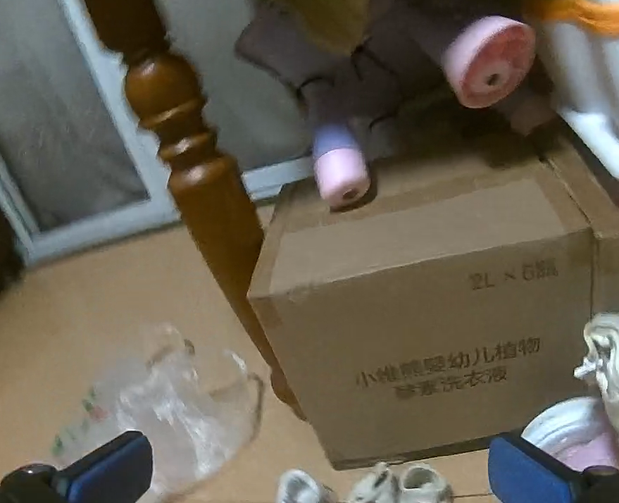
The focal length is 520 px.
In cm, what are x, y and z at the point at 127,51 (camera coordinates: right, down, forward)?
(-19.2, -21.7, 50.8)

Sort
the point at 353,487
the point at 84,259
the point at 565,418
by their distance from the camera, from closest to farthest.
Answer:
the point at 565,418 → the point at 353,487 → the point at 84,259

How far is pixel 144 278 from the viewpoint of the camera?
141.7 cm

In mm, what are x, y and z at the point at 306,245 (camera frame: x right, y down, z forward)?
(-3, -7, 587)

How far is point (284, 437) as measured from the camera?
0.761 meters

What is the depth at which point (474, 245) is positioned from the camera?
0.486 meters

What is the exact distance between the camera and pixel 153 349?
3.289ft

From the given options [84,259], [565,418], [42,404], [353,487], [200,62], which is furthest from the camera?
[84,259]

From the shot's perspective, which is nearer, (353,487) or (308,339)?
(308,339)

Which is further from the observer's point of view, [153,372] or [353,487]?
[153,372]

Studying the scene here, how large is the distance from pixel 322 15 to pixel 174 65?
0.702 ft

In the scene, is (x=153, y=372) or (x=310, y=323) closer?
(x=310, y=323)

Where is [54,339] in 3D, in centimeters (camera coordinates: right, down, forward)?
(-69.8, 22.4, 129.8)

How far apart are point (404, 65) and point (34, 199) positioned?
1.655 m

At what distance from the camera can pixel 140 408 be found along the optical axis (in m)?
0.744

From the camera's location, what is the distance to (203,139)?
0.569 meters

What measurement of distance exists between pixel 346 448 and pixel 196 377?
266 mm

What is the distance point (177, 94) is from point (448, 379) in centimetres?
43.5

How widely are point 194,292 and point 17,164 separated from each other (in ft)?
3.572

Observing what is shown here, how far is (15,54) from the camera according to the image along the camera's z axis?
5.012 feet

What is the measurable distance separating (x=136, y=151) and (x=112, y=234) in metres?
0.351

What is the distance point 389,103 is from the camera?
0.777 metres

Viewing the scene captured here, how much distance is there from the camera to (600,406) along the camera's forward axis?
1.546ft
